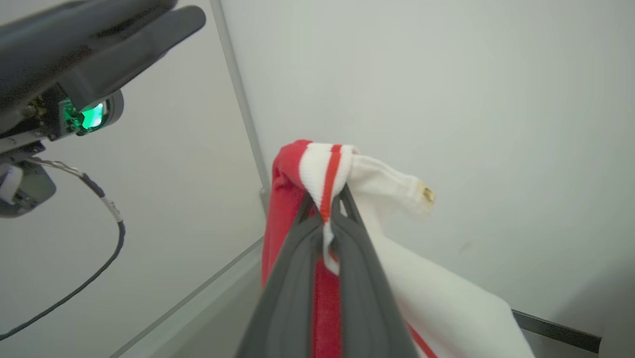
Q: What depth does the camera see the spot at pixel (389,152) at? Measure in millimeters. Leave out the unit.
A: 563
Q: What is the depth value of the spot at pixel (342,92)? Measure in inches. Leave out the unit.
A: 22.6
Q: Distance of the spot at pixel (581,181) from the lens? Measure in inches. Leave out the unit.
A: 14.8
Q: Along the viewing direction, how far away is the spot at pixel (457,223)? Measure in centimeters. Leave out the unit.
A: 53.1
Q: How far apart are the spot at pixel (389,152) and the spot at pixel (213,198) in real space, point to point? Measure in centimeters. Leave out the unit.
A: 49.2
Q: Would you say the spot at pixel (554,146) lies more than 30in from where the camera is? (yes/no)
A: no
